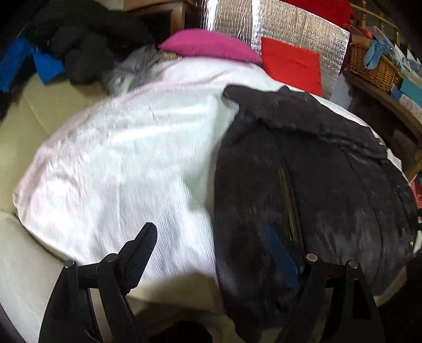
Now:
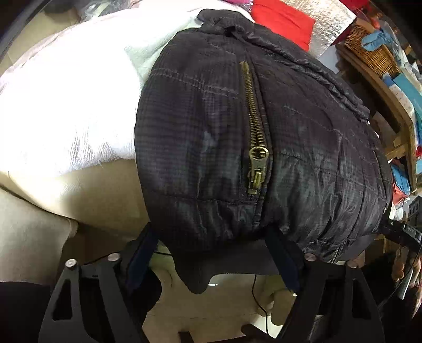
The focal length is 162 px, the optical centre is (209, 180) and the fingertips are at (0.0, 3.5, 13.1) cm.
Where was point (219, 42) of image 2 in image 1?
[256, 148]
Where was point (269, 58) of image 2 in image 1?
[298, 145]
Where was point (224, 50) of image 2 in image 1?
[262, 161]
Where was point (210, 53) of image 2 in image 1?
[254, 173]
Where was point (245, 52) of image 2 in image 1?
[279, 151]
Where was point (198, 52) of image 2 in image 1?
[245, 176]
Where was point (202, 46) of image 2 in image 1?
[246, 164]
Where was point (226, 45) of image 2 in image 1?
[262, 149]
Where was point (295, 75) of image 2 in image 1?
[321, 155]
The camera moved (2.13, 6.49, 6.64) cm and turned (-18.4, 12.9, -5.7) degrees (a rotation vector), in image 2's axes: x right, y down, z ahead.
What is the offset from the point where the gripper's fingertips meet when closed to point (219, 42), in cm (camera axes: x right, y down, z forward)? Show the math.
In image 1: (256, 148)
Lens distortion: too large to triangulate
Depth by eye ~ 16.6 cm
Right of the camera ~ 1.4 cm
Down from the camera ~ -19.4 cm
From the fingertips = (right, down, depth) - fingertips = (1.4, -19.4, 16.6) - (0.0, 3.5, 13.1) = (1.4, -22.9, 3.5) cm
Between the fingers? no
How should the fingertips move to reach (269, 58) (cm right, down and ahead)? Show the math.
In image 1: (298, 145)
Lens distortion: too large to triangulate
Depth by eye ~ 19.5 cm
Right of the camera ~ 9.7 cm
Down from the camera ~ -19.9 cm
From the fingertips = (right, down, depth) - fingertips = (9.7, -19.9, 19.5) - (0.0, 3.5, 13.1) = (9.7, -23.4, 6.4) cm
Between the fingers? no
